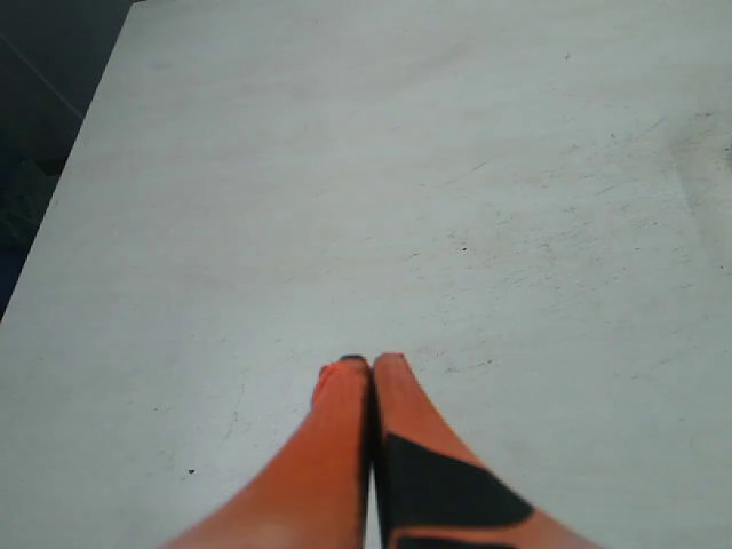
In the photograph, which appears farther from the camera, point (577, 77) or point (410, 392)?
point (577, 77)

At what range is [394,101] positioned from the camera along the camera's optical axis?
51.7 centimetres

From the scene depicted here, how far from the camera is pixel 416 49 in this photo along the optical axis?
0.547m

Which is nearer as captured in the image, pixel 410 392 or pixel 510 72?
pixel 410 392

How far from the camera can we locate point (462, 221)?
1.407 ft

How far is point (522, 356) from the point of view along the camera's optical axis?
0.363 metres

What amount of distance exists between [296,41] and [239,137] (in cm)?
13.7

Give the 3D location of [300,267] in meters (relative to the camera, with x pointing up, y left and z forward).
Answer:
(-0.014, 0.051, 0.443)

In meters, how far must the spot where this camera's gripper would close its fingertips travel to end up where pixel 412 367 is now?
0.263

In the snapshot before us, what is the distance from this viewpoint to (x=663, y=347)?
1.130 ft

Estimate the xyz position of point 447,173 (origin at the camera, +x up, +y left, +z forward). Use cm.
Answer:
(6.1, -6.8, 45.7)

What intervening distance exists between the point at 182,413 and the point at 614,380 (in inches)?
11.31

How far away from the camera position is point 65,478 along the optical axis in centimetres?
39.5

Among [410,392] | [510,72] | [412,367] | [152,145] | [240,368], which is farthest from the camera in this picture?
[152,145]

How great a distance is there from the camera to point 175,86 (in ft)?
2.013

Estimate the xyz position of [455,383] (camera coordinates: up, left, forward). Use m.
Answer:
(-0.087, -0.059, 0.364)

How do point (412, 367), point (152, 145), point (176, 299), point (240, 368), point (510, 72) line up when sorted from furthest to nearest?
1. point (152, 145)
2. point (510, 72)
3. point (176, 299)
4. point (240, 368)
5. point (412, 367)

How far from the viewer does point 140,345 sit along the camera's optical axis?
0.440 m

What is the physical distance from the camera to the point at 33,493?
1.296 ft

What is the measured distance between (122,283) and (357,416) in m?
0.439

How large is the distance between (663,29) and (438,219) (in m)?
0.260

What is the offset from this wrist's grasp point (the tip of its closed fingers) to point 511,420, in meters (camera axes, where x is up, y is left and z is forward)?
(-0.072, -0.088, 0.224)

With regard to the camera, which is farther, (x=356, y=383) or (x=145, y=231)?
(x=145, y=231)

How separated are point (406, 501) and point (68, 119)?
4.340 feet

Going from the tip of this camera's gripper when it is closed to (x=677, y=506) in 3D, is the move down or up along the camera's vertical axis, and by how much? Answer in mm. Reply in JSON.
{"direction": "down", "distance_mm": 104}

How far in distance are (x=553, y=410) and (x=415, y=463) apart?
293 mm

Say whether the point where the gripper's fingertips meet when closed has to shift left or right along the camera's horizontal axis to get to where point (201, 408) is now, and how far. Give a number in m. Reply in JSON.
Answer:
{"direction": "left", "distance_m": 0.116}
